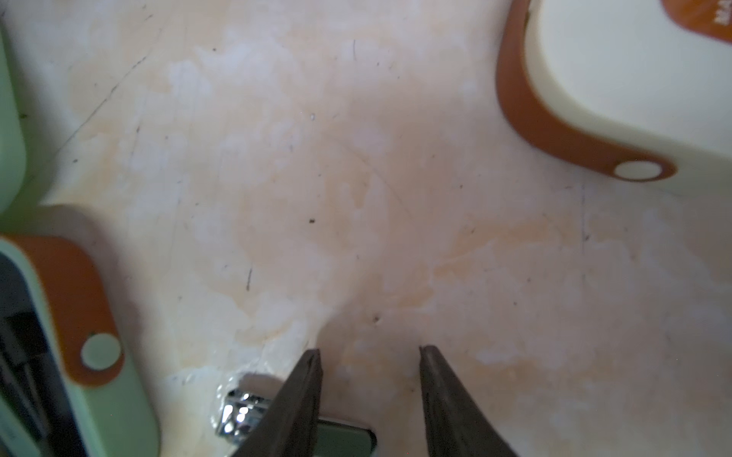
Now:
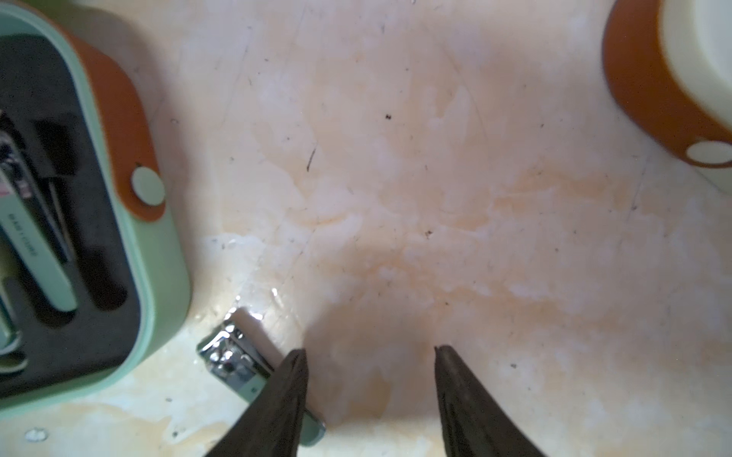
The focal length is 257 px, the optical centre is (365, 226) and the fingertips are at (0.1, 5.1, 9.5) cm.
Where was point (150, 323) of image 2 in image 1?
out of view
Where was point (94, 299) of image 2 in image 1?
out of view
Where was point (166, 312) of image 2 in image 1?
out of view
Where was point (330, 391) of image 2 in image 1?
out of view
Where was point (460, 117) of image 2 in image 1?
[379, 201]
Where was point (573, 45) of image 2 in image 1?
[471, 105]
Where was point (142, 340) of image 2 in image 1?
out of view
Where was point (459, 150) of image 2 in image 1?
[385, 232]
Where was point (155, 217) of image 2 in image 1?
[110, 378]
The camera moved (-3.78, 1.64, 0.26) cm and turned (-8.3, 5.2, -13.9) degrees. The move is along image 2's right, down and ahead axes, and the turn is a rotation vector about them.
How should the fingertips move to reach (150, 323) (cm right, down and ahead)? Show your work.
Same point in image 1: out of view, so can't triangulate
Depth by eye ≈ 8.3 cm
Right of the camera ≈ -7.0 cm
Down from the camera ≈ 2.9 cm
From the fingertips = (right, down, depth) - fingertips = (-7.0, 2.9, 8.3) - (0.1, 5.1, 9.5) = (-7.1, -2.2, -1.2) cm
Would the fingertips close on that exact spot? no
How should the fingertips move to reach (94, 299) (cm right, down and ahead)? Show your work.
Same point in image 1: out of view, so can't triangulate
Depth by eye ≈ 8.6 cm
Right of the camera ≈ -9.1 cm
Down from the camera ≈ 2.3 cm
From the fingertips = (right, down, depth) - fingertips = (-9.1, 2.3, 8.6) - (0.1, 5.1, 9.5) = (-9.2, -2.8, -0.9) cm
Would the fingertips close on that exact spot? no
